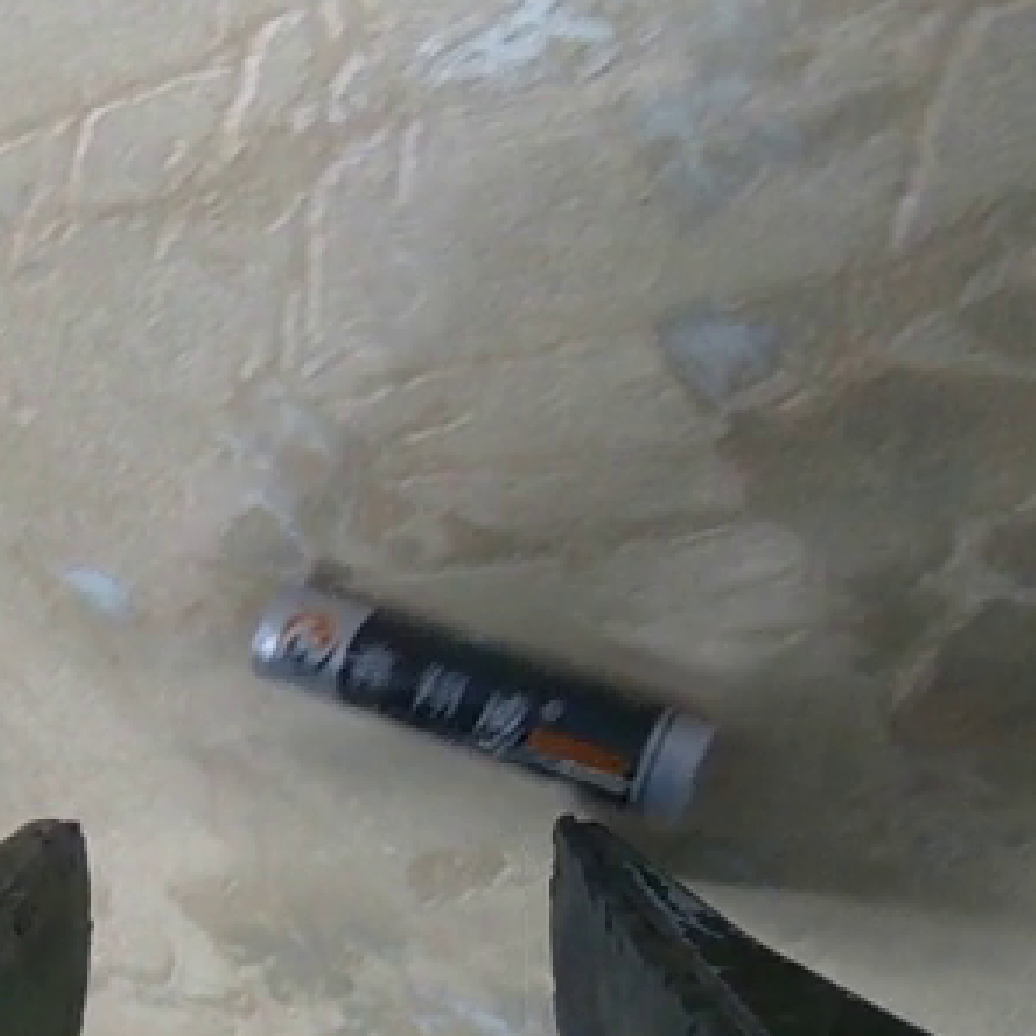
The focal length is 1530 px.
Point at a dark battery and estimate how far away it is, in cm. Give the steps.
Position in the image: (372, 656)
Opposite edges: (261, 622), (694, 773)
Span in the image = √((694 - 261)² + (773 - 622)²) = 459 px
Actual span ≈ 4.4 cm
Depth = focal length × actual span / span in the image = 1530 × 4.4 / 459 = 14.7 cm
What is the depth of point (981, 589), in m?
0.116
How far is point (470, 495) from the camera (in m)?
0.134
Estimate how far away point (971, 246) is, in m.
0.101
